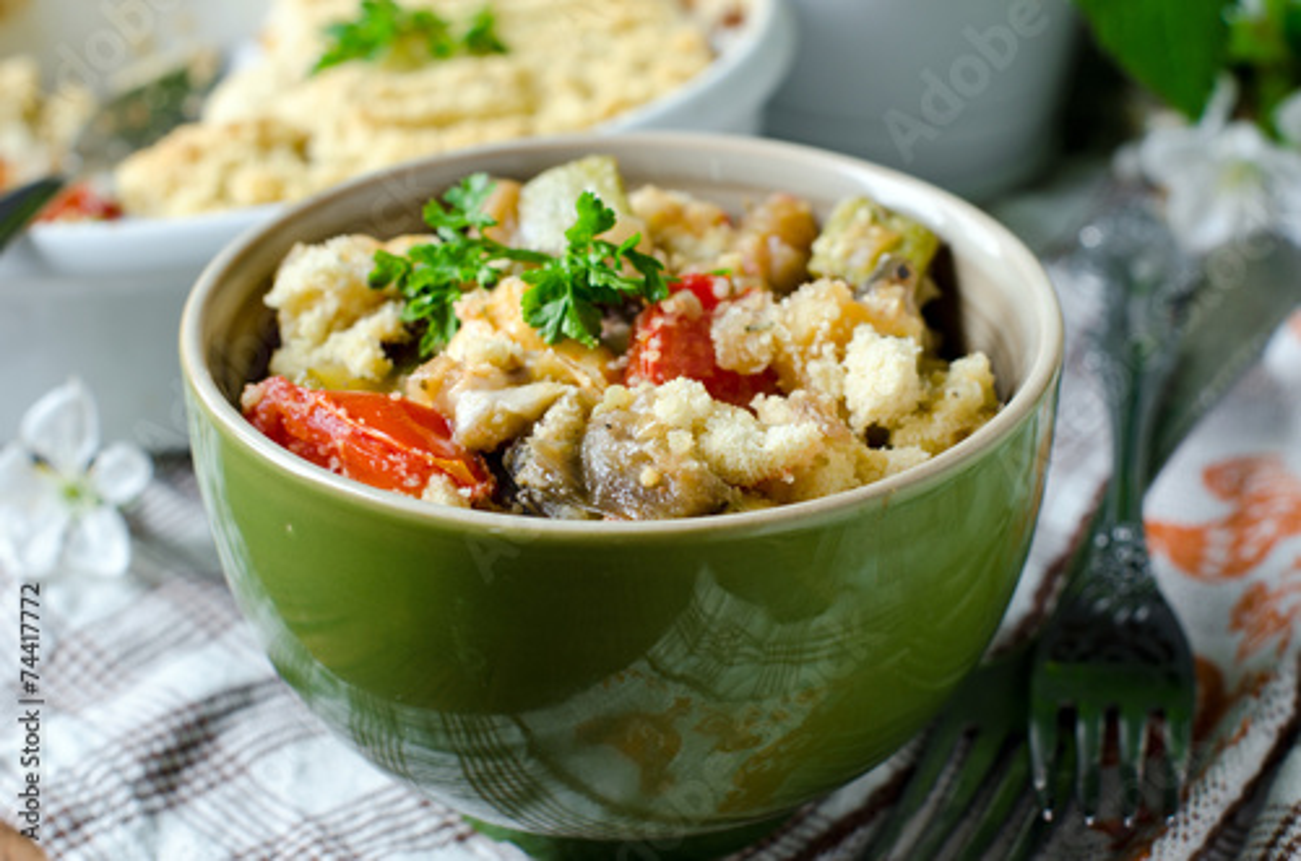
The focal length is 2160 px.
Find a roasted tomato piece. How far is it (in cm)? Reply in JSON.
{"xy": [365, 438], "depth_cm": 32.2}
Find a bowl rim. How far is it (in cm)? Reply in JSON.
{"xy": [703, 524], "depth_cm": 29.2}
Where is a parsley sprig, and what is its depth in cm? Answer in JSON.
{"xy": [490, 261], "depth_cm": 35.5}
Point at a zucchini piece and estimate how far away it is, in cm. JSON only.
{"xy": [870, 243], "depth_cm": 35.8}
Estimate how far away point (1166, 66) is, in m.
0.528
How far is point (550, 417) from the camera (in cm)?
32.3
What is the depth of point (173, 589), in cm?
42.7
